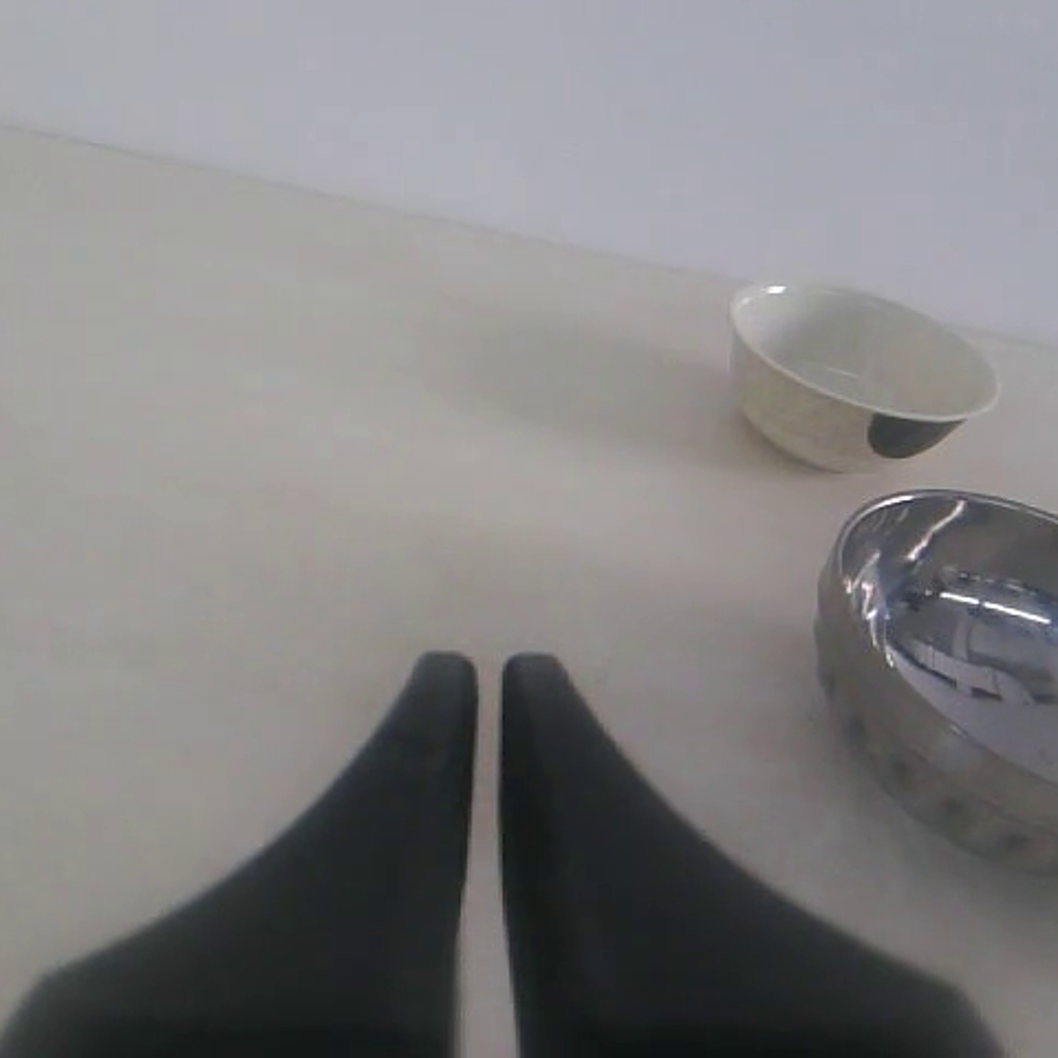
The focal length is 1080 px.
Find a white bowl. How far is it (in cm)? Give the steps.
Position in the image: (893, 384)
Opposite edges: (735, 378), (995, 378)
Span in pixels = 995 - 735 = 260 px
Physical span ≈ 11.6 cm
Depth = focal length * physical span / span in pixels = 1080 * 11.6 / 260 = 48.2 cm
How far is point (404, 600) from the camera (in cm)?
38.2
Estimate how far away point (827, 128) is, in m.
0.613
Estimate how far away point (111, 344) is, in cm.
48.6
